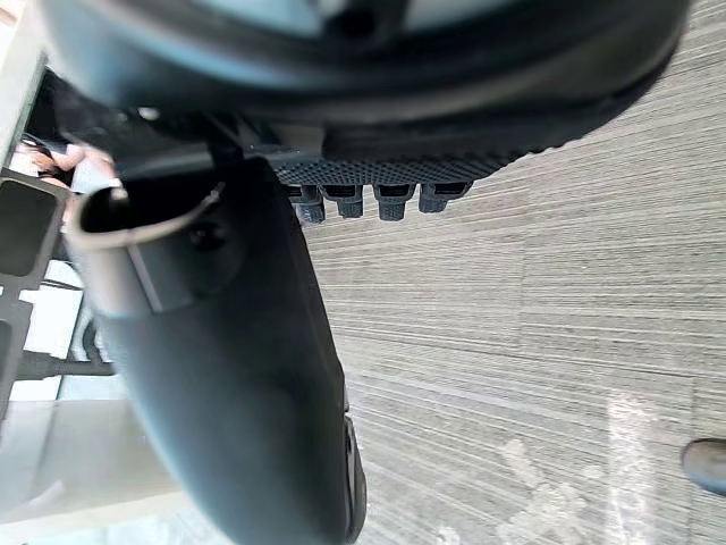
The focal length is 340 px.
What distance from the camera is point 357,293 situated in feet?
3.105

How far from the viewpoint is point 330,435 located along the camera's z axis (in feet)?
0.227

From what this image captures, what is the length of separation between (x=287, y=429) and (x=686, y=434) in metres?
0.629

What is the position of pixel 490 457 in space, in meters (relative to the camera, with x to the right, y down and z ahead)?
(0.225, 0.329, 0.622)

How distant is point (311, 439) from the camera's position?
64 mm

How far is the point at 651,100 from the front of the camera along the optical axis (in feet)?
1.877

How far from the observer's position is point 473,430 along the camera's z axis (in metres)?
0.653

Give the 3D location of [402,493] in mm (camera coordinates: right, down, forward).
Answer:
(75, 457, 720)

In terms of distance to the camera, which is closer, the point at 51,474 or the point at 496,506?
the point at 496,506

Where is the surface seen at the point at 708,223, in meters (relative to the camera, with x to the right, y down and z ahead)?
(0.501, -0.077, 0.493)

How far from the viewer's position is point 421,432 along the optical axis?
28.51 inches

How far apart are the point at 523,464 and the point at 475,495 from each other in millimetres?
110

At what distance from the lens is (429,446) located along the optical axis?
70.5 cm

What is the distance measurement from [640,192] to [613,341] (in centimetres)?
24.7

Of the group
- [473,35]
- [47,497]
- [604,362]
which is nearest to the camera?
[473,35]

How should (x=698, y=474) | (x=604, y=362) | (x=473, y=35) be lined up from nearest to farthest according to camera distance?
(x=473, y=35) < (x=698, y=474) < (x=604, y=362)

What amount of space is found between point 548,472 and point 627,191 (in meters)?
0.483

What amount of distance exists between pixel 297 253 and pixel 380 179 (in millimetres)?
37

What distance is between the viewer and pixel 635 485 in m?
0.478

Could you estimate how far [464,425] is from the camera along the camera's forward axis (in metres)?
0.667

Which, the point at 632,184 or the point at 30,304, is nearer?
the point at 632,184

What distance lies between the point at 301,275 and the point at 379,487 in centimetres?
84.0
